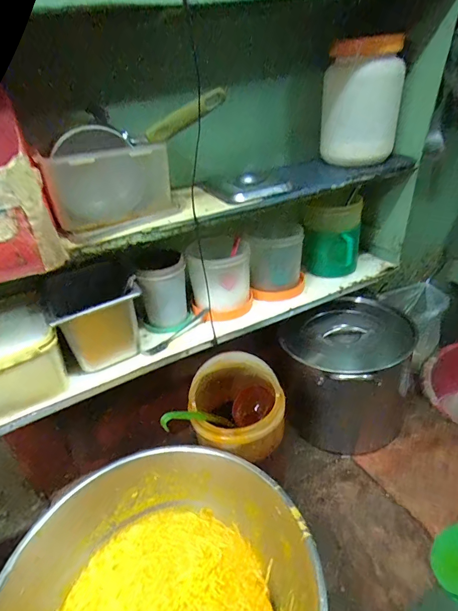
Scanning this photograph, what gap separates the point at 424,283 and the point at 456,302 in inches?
4.64

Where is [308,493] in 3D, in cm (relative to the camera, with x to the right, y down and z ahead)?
(16.8, 39.8, 79.8)

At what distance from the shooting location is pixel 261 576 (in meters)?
0.629

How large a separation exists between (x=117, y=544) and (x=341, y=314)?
68.3cm

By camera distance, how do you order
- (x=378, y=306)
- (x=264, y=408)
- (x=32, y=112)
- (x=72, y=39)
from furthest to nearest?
(x=378, y=306) > (x=264, y=408) > (x=32, y=112) > (x=72, y=39)

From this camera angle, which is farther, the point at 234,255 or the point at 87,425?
the point at 87,425

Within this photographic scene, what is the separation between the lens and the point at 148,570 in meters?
0.630

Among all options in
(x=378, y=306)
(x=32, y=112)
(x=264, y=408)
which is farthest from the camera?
(x=378, y=306)

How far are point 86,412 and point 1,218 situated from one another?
0.563 metres

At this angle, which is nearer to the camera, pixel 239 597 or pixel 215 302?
pixel 239 597

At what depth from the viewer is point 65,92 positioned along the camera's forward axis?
2.100 feet

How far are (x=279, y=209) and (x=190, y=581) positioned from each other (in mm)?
661

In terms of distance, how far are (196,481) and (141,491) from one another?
0.354 ft

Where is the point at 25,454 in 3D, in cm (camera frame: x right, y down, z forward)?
(-45.8, 33.6, 85.2)

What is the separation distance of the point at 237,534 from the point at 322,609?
8.86 inches

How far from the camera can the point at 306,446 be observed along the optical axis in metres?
0.892

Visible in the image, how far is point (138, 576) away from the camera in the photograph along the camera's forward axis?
0.623 meters

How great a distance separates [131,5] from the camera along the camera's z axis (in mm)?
508

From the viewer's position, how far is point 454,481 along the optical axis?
0.813 metres

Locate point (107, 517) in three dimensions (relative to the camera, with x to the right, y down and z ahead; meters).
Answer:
(-0.229, 0.397, 0.709)

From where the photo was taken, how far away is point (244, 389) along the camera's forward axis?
816 millimetres

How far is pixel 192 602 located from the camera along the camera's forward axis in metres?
0.584
